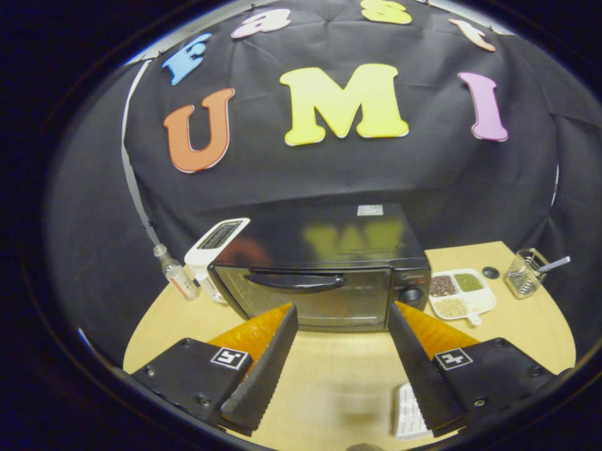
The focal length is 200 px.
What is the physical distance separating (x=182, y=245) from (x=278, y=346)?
2.660 feet

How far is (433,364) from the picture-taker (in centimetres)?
5.1

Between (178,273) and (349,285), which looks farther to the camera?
(178,273)

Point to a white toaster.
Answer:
(215, 251)

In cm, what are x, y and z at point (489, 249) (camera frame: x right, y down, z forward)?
(56.2, 8.5, 40.8)

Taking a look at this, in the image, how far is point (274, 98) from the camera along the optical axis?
0.507 m

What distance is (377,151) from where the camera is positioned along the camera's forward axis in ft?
1.687

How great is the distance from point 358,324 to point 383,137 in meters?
0.544

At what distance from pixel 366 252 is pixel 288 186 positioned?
16.35 inches

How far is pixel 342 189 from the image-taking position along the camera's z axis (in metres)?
0.581

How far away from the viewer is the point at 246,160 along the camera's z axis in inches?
23.69

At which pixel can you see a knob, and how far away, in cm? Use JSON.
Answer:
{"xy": [411, 294], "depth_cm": 21.6}

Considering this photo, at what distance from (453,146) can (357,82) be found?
373mm

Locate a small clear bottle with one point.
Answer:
[175,272]

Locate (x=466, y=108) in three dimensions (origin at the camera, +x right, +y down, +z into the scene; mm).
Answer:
(474, -438, 352)

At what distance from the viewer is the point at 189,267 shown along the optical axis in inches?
16.54

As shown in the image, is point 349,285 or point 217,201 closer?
point 349,285

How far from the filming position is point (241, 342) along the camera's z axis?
0.090 metres

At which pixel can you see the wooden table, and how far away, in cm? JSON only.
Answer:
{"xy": [328, 376], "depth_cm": 24.4}

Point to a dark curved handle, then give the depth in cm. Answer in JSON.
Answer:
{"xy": [295, 282], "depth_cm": 24.9}

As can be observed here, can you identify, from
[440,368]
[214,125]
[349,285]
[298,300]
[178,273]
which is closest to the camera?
[440,368]

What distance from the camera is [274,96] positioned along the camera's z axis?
50.3 cm

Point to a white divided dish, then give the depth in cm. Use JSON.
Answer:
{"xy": [460, 294], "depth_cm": 30.7}
